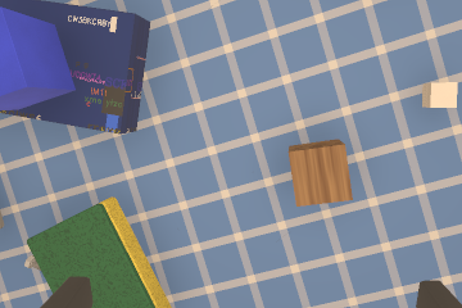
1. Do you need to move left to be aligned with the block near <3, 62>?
yep
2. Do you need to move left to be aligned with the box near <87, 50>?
yep
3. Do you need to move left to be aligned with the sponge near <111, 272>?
yep
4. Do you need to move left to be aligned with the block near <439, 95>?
nope
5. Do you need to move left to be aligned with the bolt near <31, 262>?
yep
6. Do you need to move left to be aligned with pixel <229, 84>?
yep
